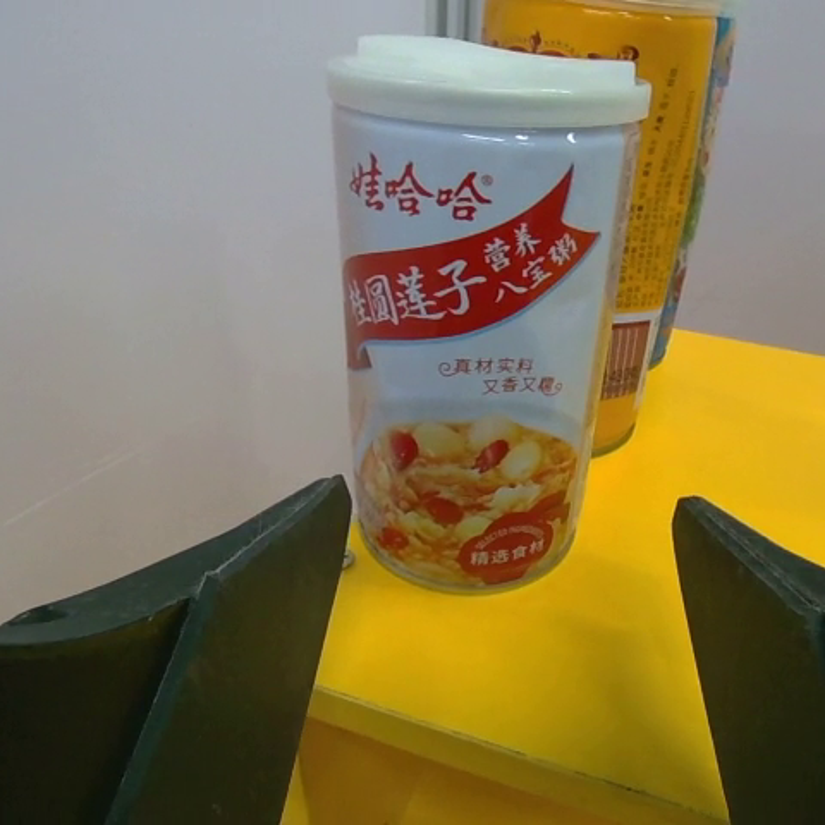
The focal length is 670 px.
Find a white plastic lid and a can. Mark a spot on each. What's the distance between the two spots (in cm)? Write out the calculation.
White plastic lid: pixel (408, 78), depth ~ 11.6 cm
Can: pixel (485, 162), depth ~ 11.8 cm
Difference in the image plane ~ 1.9 cm
Depth difference = 11.8 - 11.6 = 0.2 cm
Total distance = sqrt(difference in the image plane**2 + depth difference**2) = sqrt(1.9**2 + 0.2**2) = 1.9 cm
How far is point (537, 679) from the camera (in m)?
0.154
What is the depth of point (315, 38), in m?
0.436
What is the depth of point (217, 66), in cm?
37.7
